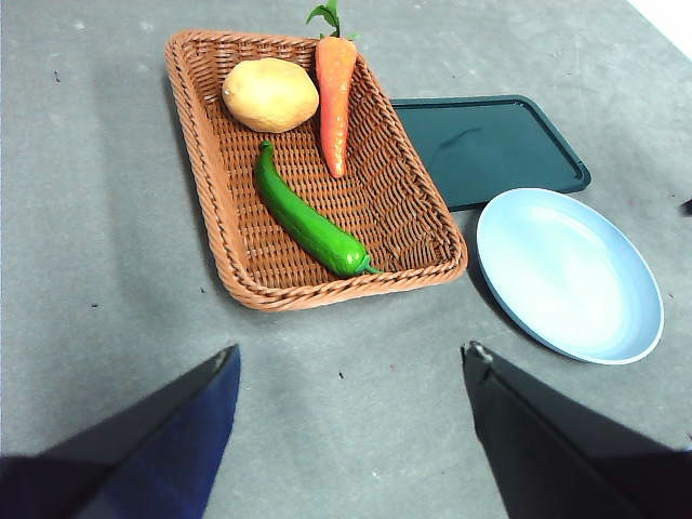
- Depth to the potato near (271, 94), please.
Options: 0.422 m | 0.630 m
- 0.422 m
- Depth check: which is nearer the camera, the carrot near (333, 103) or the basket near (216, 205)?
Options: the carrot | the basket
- the basket
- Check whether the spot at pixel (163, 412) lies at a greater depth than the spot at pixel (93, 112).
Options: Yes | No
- No
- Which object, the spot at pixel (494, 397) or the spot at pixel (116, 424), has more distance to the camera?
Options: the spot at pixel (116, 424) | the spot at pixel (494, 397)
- the spot at pixel (494, 397)
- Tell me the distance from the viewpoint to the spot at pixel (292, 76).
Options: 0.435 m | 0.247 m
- 0.435 m
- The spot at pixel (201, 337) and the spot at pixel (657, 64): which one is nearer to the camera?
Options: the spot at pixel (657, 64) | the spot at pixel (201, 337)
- the spot at pixel (201, 337)
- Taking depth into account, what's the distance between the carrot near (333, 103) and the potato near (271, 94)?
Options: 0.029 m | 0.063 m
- 0.063 m
